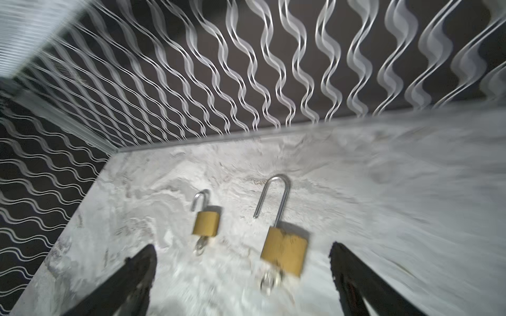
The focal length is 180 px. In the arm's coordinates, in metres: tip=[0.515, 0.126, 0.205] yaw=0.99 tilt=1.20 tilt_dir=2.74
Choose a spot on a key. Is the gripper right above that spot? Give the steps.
Key: at (269, 279)
Where the gripper would land: (303, 286)
Gap right in the picture: about -0.046 m
Gap up in the picture: about 0.009 m
Picture right, in the arm's axes = (cos(yaw), sin(yaw)) = (cos(0.99), sin(0.99)) = (0.549, 0.836)
Picture up, in the arm's axes = (-sin(yaw), cos(yaw)) = (-0.836, 0.549)
Move = gap right * picture right + gap up * picture up = -0.046 * (0.549, 0.836) + 0.009 * (-0.836, 0.549) = (-0.033, -0.034) m
New position = tip + move = (0.515, 0.126) + (-0.033, -0.034) = (0.482, 0.092) m
Length of the move = sqrt((-0.033)^2 + (-0.034)^2) = 0.047 m
Lined up (within 0.02 m)? 0.047 >= 0.02, so no
